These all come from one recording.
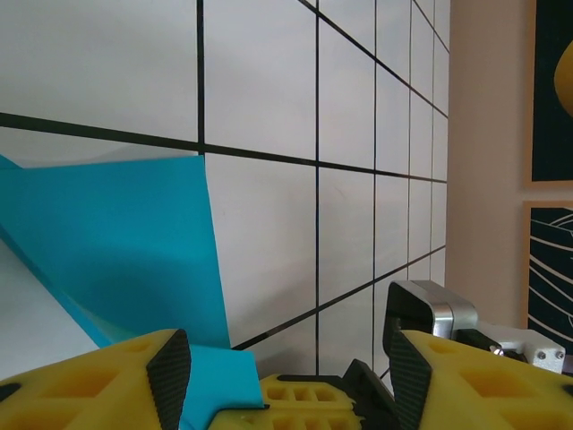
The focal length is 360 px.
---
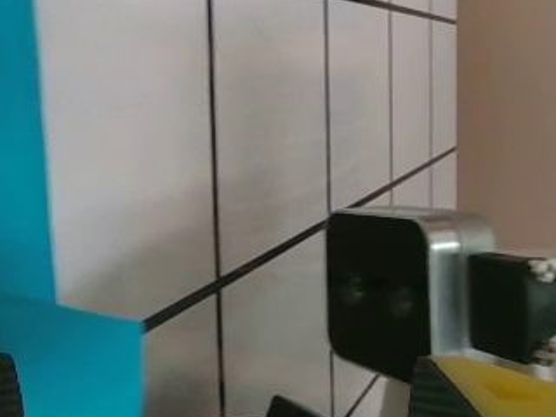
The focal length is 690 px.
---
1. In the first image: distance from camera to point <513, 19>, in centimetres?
54.1 centimeters
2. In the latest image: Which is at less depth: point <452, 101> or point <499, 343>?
point <499, 343>
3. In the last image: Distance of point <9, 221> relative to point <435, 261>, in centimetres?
9.8 centimeters
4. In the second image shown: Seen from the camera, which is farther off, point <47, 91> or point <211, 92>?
point <211, 92>
